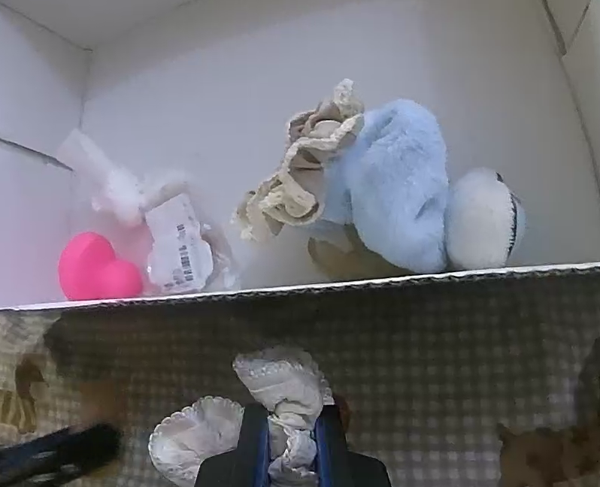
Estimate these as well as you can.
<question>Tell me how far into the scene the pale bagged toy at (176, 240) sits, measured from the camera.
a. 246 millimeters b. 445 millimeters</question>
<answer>a</answer>
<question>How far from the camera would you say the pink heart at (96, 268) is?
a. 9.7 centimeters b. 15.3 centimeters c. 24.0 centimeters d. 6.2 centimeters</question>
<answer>c</answer>
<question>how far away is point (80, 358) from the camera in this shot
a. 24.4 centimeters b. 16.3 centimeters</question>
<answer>a</answer>
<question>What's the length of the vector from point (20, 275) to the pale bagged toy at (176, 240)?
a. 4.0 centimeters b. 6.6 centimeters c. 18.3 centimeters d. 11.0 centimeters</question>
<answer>d</answer>
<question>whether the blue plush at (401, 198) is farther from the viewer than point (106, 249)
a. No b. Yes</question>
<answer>a</answer>
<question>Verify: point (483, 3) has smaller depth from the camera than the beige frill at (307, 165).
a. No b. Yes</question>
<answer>a</answer>
